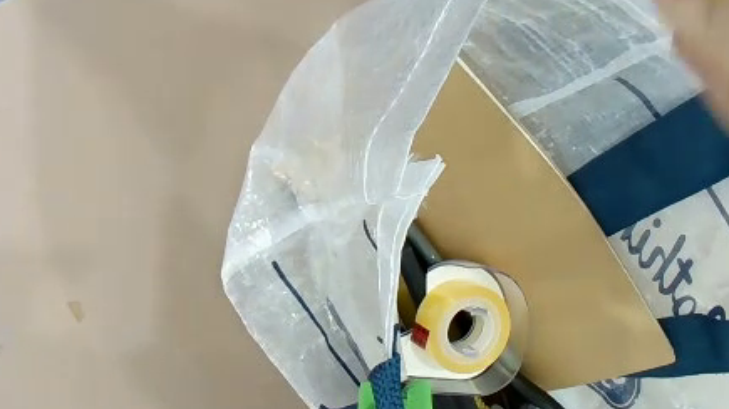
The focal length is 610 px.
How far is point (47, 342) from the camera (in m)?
0.297
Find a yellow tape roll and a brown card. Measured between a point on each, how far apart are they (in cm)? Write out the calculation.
Yellow tape roll: at (468, 352), depth ≈ 31.0 cm
Brown card: at (501, 210), depth ≈ 28.6 cm
Gap across the image ≈ 7.3 cm
Depth gap = 31.0 - 28.6 = 2.4 cm
Total distance = sqrt(gap across the image^2 + depth gap^2) = sqrt(7.3^2 + 2.4^2) = 7.7 cm
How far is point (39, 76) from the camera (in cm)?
29.9
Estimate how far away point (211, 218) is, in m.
0.341
